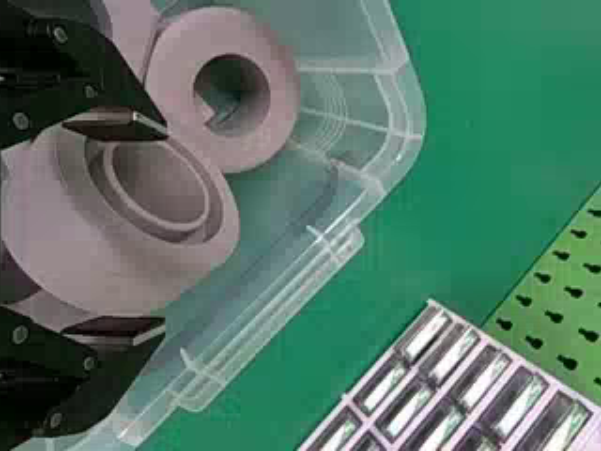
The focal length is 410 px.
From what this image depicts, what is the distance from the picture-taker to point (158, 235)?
0.620ft

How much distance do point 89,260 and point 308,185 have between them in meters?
0.13

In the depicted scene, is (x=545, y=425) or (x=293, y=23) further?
(x=545, y=425)

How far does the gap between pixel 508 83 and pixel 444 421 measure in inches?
15.37

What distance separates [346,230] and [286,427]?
0.34 meters

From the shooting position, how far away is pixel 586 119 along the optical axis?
565mm

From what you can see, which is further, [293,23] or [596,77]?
[596,77]

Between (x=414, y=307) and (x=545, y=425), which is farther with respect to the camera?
(x=414, y=307)

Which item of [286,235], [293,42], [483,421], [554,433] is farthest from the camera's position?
[483,421]

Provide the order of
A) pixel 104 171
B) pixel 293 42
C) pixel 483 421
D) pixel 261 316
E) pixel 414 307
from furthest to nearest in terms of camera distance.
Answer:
1. pixel 414 307
2. pixel 483 421
3. pixel 293 42
4. pixel 261 316
5. pixel 104 171

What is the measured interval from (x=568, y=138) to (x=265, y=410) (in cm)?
55.4

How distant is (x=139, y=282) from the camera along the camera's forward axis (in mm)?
182

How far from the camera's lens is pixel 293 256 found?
0.727 ft

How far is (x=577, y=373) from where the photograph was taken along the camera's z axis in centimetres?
49.4

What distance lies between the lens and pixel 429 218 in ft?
1.54

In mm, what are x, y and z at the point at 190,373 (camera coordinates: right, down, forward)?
(-55, 75, 210)

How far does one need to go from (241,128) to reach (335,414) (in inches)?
14.44

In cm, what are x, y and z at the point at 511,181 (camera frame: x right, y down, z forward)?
(28.7, -6.0, 52.5)

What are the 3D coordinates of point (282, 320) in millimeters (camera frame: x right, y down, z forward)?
(-9, 53, 227)

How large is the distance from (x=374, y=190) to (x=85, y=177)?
13.8cm

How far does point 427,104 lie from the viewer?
1.355 feet

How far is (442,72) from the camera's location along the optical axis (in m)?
0.41

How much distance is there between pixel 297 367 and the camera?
445 mm
